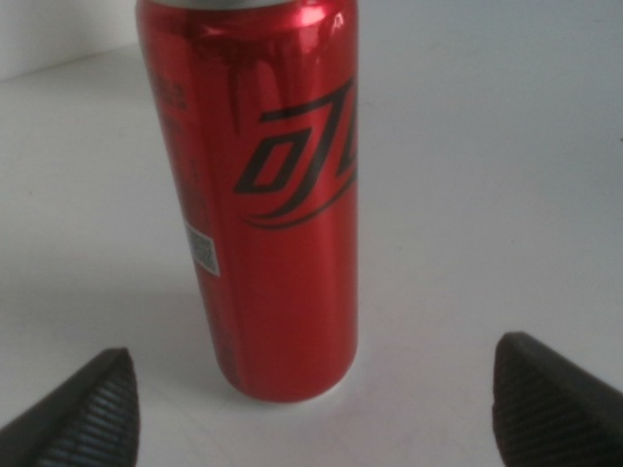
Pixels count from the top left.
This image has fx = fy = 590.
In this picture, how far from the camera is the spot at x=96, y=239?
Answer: 30.2 centimeters
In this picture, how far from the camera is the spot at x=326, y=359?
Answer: 20.2 centimeters
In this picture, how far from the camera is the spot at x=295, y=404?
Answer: 21.7 centimeters
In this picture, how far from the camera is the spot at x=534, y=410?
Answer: 10.1 centimeters
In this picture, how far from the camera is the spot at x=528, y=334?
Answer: 23.8 centimeters
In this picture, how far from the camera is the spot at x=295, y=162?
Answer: 14.5 centimeters
